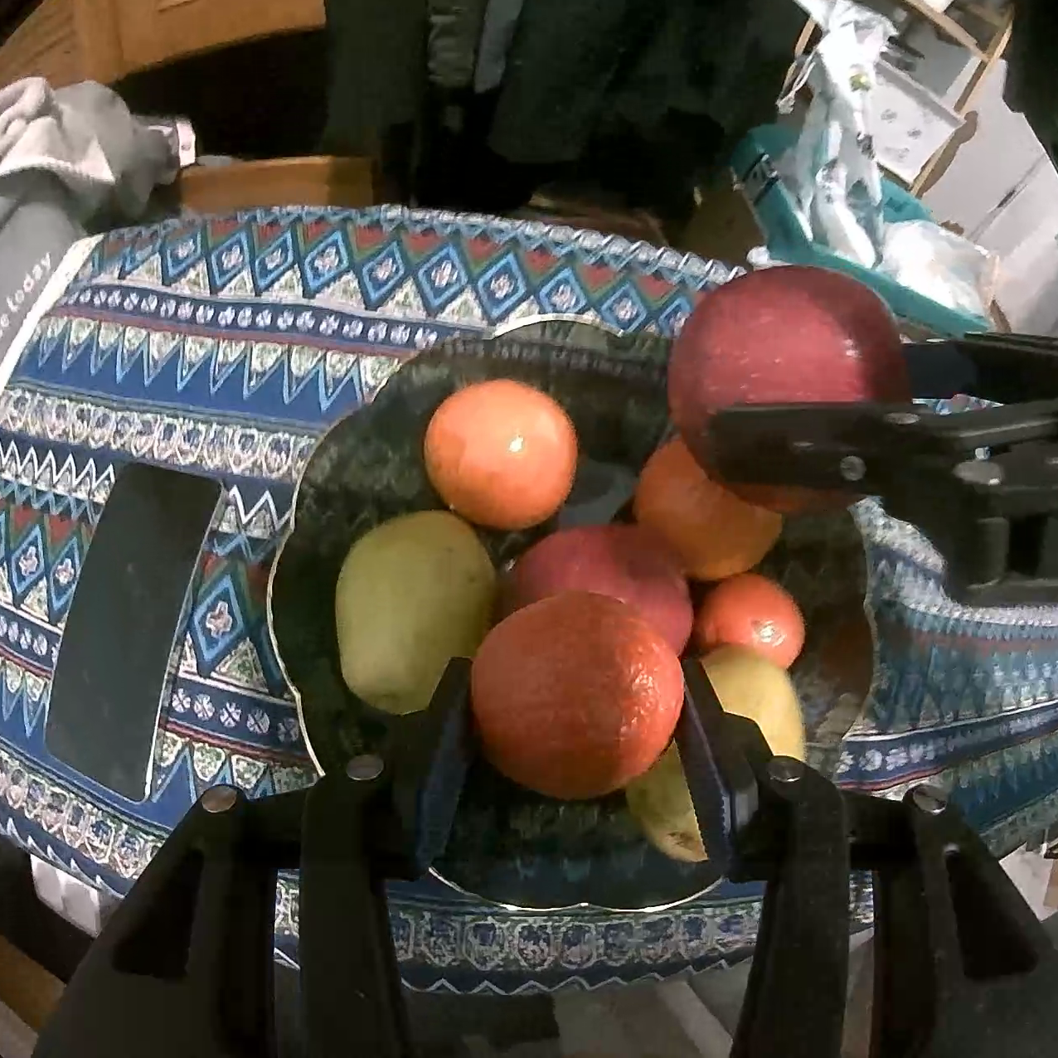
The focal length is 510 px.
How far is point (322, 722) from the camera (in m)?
0.146
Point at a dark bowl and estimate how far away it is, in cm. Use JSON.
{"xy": [342, 445], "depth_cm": 18.9}
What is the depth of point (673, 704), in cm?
9.7
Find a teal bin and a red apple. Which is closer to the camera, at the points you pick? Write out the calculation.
Teal bin: at (847, 221), depth ≈ 43.3 cm
Red apple: at (607, 570), depth ≈ 16.8 cm
Compare the depths: 16.8 < 43.3
Closer: red apple
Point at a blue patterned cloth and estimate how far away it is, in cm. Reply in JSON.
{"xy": [201, 313], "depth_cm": 21.7}
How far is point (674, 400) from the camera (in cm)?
12.4
